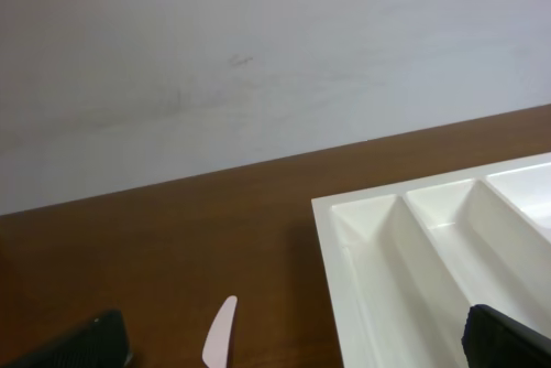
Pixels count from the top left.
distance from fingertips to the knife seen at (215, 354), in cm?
23.5
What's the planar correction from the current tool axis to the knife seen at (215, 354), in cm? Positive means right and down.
-6.9, 17.6
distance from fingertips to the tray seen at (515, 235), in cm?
29.0
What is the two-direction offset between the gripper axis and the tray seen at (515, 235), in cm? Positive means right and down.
19.2, 9.4
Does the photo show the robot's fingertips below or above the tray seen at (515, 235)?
below
